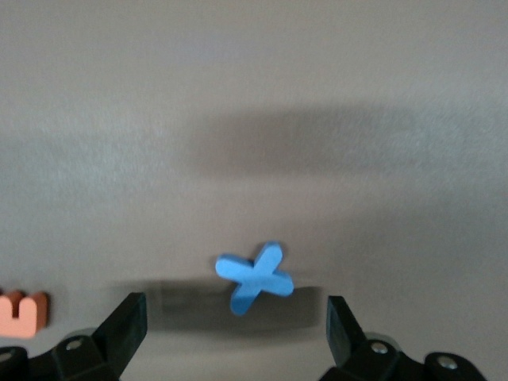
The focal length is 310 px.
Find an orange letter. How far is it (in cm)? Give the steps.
Pixel: (22, 311)
Endpoints: (24, 296), (24, 338)
Size in the image = 338 - 296 = 42 px
Physical size: about 2.1 cm
Distance from the camera = focal length * physical size / size in the image = 310 * 2.1 / 42 = 15.5 cm
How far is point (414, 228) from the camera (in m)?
0.15
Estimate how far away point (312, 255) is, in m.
0.15
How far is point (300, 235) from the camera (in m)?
0.15
